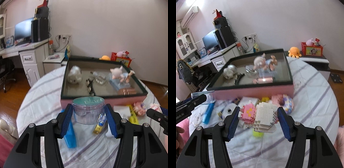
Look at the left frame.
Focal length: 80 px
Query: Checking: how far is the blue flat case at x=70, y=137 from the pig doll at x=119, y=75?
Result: Looks like 24.7cm.
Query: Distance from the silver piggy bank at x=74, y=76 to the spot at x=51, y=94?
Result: The distance is about 9.7cm.
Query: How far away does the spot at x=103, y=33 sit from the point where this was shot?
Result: Estimated at 110.8cm.
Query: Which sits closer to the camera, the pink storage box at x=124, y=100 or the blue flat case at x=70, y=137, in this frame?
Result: Should be the blue flat case.
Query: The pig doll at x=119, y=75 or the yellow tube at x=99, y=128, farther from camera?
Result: The farther one is the pig doll.
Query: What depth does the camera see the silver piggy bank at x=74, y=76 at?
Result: I'd say 26.8cm.
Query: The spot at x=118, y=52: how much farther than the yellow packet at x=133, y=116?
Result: 109.8cm.
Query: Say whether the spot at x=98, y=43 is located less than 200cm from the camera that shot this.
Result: Yes.
